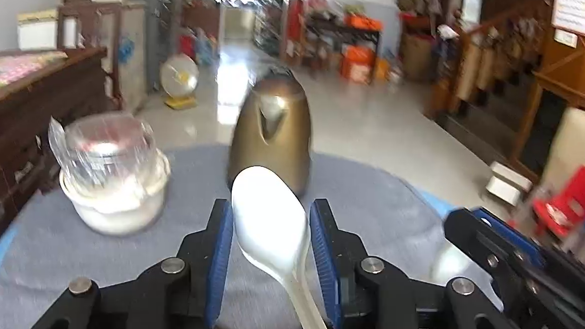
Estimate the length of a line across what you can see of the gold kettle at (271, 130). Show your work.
True span ≈ 12.5 cm
Endpoints: (235, 126), (312, 135)
Span in the image = sqrt((312 - 235)^2 + (135 - 126)^2) = 78 px
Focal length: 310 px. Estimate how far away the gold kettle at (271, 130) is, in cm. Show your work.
Distance = focal length * true span / span in the image = 310 * 12.5 / 78 = 49.7 cm
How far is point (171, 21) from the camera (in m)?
3.046
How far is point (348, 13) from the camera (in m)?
3.789
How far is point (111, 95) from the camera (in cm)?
136.8
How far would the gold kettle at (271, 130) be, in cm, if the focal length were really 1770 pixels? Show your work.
Distance = focal length * true span / span in the image = 1770 * 12.5 / 78 = 283.7 cm
